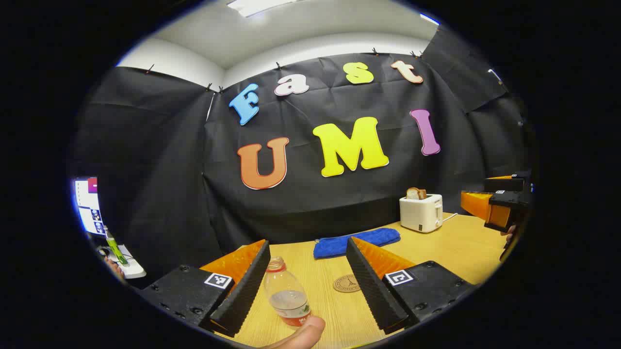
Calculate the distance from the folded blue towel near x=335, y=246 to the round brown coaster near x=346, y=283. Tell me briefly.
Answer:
Estimated: 23.4 centimetres.
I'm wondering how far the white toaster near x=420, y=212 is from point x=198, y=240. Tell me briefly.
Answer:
roughly 105.5 centimetres
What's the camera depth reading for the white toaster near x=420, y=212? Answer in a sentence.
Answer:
I'd say 47.5 centimetres.
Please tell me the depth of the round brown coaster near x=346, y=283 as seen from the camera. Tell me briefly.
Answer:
30.3 centimetres.
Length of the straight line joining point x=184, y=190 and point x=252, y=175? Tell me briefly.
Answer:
About 40.3 centimetres, straight-line.
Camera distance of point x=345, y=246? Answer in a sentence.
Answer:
I'd estimate 51.8 centimetres.
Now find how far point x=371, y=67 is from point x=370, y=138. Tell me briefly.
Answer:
Roughly 66.5 centimetres.
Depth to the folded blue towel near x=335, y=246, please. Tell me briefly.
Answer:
53.6 centimetres from the camera.
